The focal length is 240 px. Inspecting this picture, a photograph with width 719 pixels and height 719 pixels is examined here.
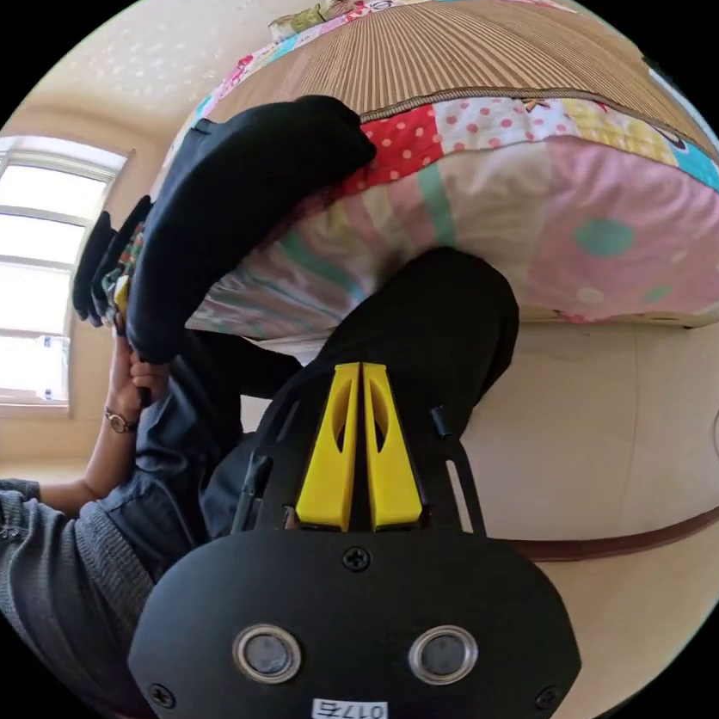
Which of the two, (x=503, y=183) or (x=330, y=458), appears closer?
(x=330, y=458)

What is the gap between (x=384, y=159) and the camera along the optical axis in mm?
146

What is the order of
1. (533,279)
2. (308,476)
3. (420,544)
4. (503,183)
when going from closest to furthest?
(420,544)
(308,476)
(503,183)
(533,279)

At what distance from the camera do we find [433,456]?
0.073 metres

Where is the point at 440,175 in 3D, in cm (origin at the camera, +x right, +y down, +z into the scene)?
(5.7, -12.9, 13.7)

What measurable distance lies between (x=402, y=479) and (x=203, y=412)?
47.9cm

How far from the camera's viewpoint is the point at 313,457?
0.234 ft

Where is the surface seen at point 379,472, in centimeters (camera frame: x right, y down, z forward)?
(0.6, 3.4, 6.8)

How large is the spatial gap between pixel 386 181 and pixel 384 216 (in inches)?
1.17

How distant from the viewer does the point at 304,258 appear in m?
0.242

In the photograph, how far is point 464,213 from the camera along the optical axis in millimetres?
166

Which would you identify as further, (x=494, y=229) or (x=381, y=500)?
(x=494, y=229)

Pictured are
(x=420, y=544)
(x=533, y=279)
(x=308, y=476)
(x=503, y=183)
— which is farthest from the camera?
(x=533, y=279)

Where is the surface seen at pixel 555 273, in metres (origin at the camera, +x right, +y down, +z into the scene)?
(0.228, -0.103, 0.218)

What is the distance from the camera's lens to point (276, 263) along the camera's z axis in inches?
10.02

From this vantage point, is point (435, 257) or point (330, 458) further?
point (435, 257)

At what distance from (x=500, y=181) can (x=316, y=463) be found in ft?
0.658

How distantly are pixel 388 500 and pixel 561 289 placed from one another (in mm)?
341

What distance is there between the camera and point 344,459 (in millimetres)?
71

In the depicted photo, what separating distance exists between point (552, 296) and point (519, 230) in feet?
0.522

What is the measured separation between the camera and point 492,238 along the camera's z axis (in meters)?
0.191

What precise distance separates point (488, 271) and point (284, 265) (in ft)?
0.705

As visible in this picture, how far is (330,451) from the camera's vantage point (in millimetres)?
73
